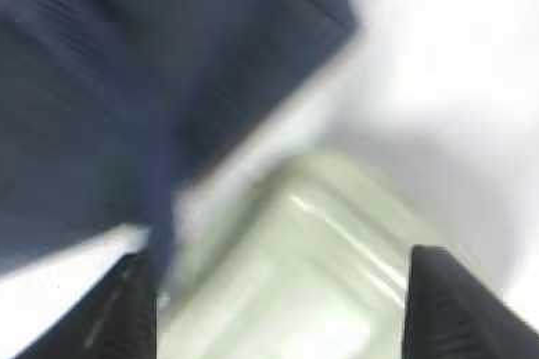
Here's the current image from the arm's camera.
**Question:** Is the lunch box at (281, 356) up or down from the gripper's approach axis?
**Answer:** down

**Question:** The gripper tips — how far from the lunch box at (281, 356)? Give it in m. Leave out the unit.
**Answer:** 0.139

